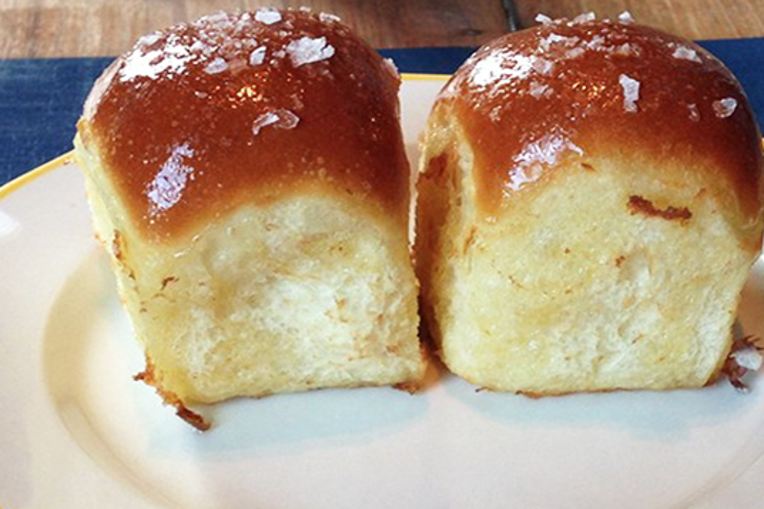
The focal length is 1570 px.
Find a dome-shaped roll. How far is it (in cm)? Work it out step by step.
Position in the image: (255, 204)
Edge pixels: (201, 19), (307, 387)
Size in the image = √((307 - 201)² + (387 - 19)²) = 383 px
True size ≈ 6.6 cm
Distance = focal length · true size / size in the image = 1570 · 6.6 / 383 = 27.1 cm
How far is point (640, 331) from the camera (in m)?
0.28
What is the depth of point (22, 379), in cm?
28.3
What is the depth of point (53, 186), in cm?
32.7
